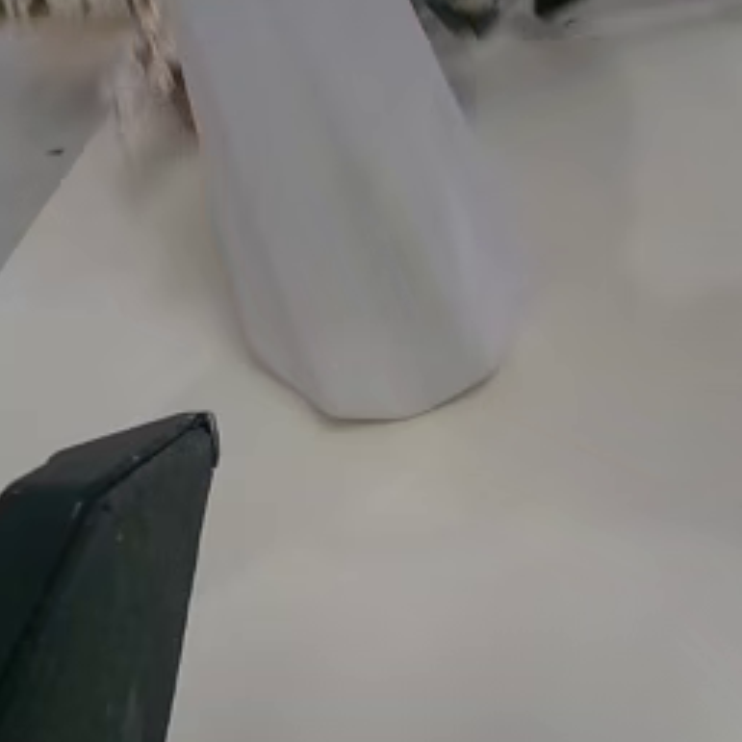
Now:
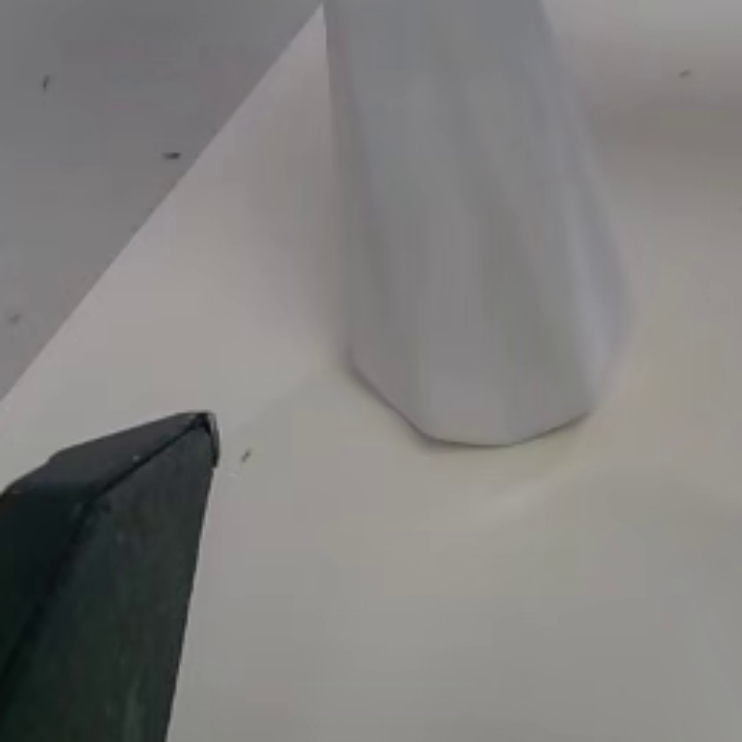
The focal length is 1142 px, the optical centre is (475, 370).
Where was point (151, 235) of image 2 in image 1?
[38, 236]
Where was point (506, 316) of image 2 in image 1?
[393, 288]
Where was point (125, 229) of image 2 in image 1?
[11, 232]
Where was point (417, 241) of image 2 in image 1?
[292, 220]
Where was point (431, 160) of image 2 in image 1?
[295, 137]
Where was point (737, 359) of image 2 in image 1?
[636, 308]
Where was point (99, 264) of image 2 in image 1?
out of view
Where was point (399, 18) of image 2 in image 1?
out of view
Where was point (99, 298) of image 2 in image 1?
out of view
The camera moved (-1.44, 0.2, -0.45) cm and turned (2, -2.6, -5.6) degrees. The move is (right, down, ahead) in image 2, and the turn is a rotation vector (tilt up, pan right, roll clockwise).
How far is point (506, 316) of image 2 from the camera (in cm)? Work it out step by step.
In image 1: (393, 288)
Lens distortion: small
Corrected for the turn = (393, 288) rotated by (-2, 2.6, 5.6) degrees = (451, 323)
Shift in x = 451 - 506 = -55 px
Pixels from centre = 451 - 475 = -24 px
Depth = (focal length · move right - pixels from centre · move ahead) / shift = (1142 · (-1.44) - (-24) · (-0.45)) / (-55) = (-1644.48 - 10.8) / (-55) = -1655.28 / (-55) = 30.1 cm
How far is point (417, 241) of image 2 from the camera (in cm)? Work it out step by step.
In image 1: (292, 220)
Lens distortion: small
Corrected for the turn = (292, 220) rotated by (-2, 2.6, 5.6) degrees = (359, 247)
Shift in x = 359 - 417 = -58 px
Pixels from centre = 359 - 475 = -116 px
Depth = (focal length · move right - pixels from centre · move ahead) / shift = (1142 · (-1.44) - (-116) · (-0.45)) / (-58) = (-1644.48 - 52.2) / (-58) = -1696.68 / (-58) = 29.3 cm
